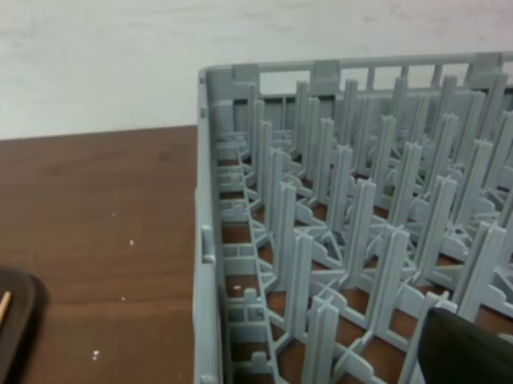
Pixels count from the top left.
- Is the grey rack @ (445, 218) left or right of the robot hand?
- right
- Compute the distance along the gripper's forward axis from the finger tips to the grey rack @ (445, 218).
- ~19.5 centimeters
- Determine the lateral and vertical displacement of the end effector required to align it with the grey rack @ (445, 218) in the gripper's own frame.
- right 17.1 centimeters, down 7.4 centimeters
